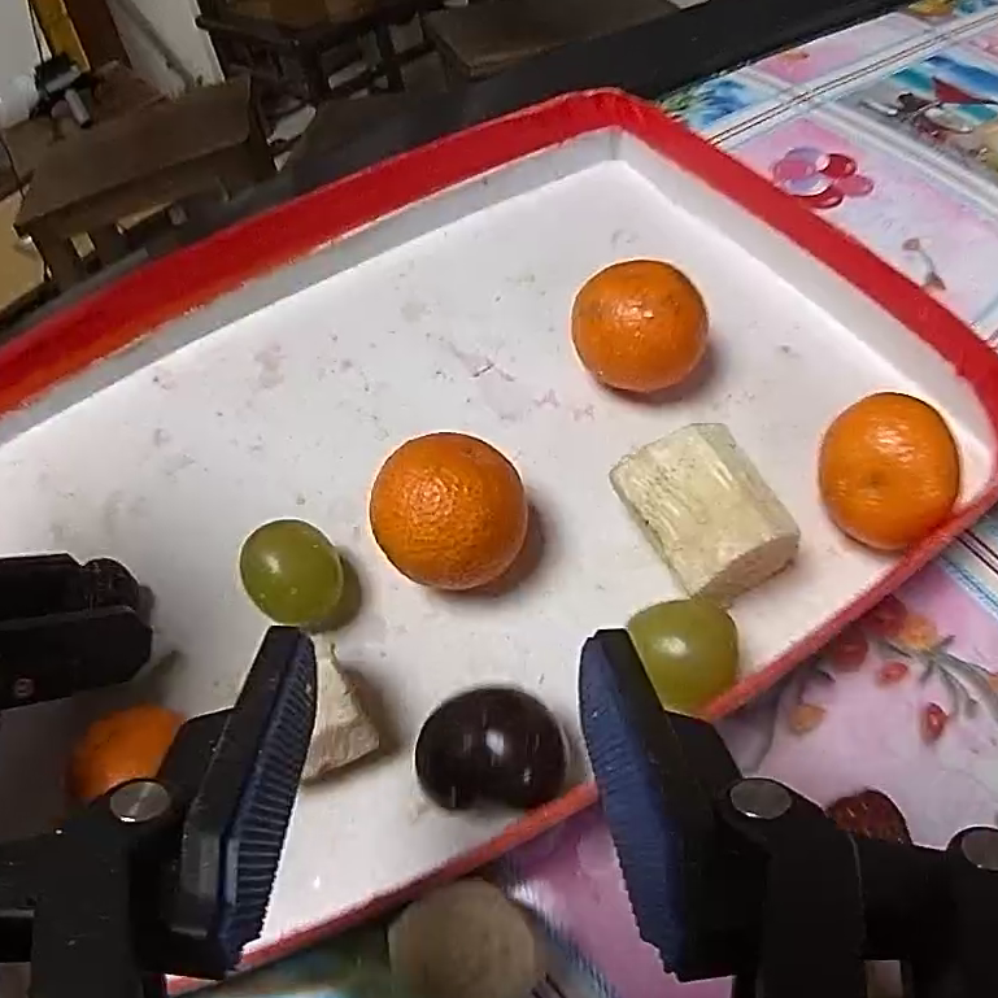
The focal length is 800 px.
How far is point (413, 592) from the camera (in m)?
0.191
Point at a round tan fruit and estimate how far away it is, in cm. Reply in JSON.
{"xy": [463, 954], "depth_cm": 11.7}
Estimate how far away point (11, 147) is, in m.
1.499
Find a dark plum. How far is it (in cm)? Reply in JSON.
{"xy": [493, 753], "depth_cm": 14.2}
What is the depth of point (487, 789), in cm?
14.2
